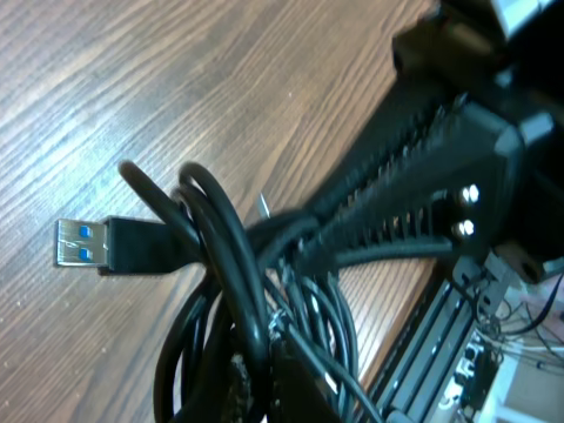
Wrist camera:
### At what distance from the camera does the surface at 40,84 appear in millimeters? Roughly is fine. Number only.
267

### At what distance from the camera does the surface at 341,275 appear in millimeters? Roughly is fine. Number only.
349

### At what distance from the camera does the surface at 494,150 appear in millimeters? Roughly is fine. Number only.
112

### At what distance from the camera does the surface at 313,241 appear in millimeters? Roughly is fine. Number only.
137

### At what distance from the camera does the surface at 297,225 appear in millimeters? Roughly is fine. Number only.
135

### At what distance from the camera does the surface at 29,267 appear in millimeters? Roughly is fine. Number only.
252

